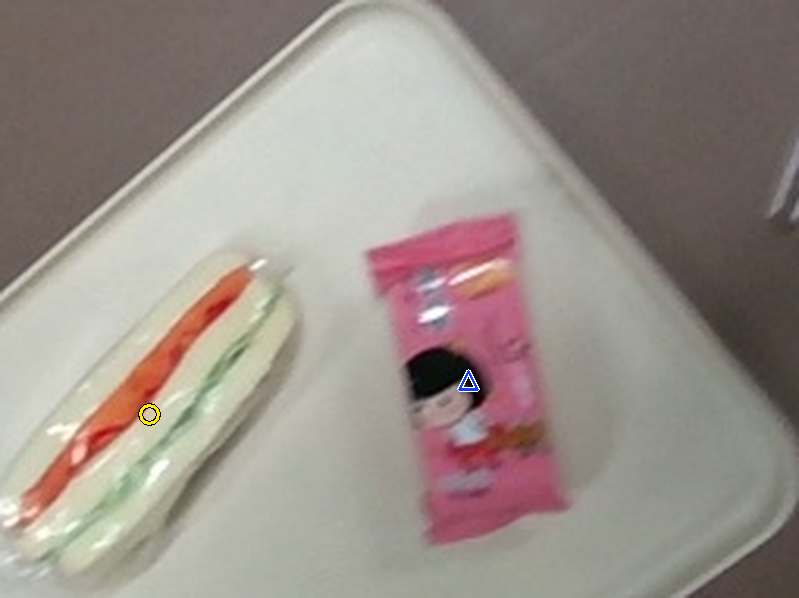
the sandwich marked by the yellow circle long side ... 167 millimeters.
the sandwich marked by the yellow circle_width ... 60 millimeters.
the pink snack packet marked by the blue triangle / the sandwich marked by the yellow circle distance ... 132 millimeters.
